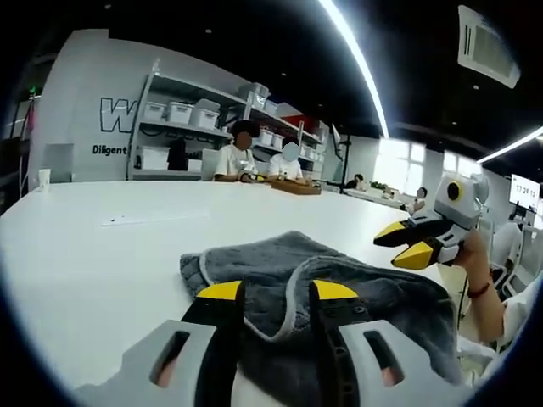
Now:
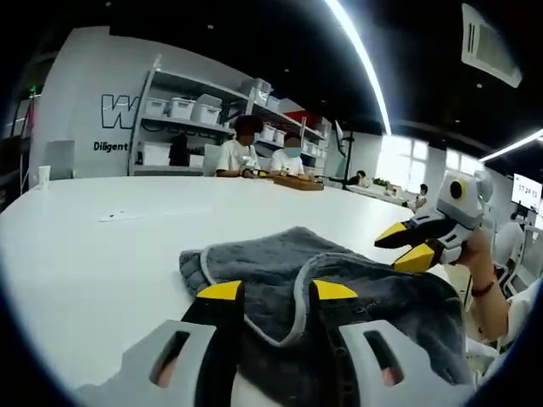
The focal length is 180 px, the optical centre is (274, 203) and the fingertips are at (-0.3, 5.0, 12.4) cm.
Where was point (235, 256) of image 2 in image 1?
[231, 259]
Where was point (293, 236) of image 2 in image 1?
[287, 240]
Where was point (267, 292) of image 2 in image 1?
[262, 293]
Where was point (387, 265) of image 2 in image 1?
[378, 268]
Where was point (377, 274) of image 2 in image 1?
[367, 276]
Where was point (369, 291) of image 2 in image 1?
[362, 292]
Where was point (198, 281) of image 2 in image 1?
[197, 283]
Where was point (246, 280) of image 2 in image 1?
[244, 281]
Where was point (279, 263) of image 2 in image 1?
[273, 265]
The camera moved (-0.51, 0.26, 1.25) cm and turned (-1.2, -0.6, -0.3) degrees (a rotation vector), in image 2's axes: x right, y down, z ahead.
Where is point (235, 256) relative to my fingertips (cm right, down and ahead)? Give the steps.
Match in image 1: (231, 259)
Lens distortion: small
Without the rotation = (231, 259) rotated by (1.2, 0.6, 0.3) degrees = (233, 255)
Shift in x = 233 - 235 = -2 px, too small to triangulate
Depth ≈ 21.6 cm
Right of the camera ≈ -4.9 cm
Down from the camera ≈ 6.7 cm
Offset = (right, down, depth) - fingertips = (-4.9, 6.7, 21.6) - (-0.3, 5.0, 12.4) = (-4.6, 1.7, 9.2) cm
Would the fingertips close on that exact spot? no
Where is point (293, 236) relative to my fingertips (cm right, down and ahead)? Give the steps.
Match in image 1: (287, 240)
Lens distortion: small
Without the rotation = (287, 240) rotated by (1.2, 0.6, 0.3) degrees = (289, 236)
Shift in x = 289 - 293 = -4 px, too small to triangulate
Depth ≈ 30.4 cm
Right of the camera = (x - centre x) · depth / focal length = (293 - 274) · 30.4 / 180 = 3.2 cm
Down from the camera = (y - centre y) · depth / focal length = (236 - 203) · 30.4 / 180 = 5.6 cm
Offset = (right, down, depth) - fingertips = (3.2, 5.6, 30.4) - (-0.3, 5.0, 12.4) = (3.5, 0.6, 18.0) cm
Would the fingertips close on that exact spot? no
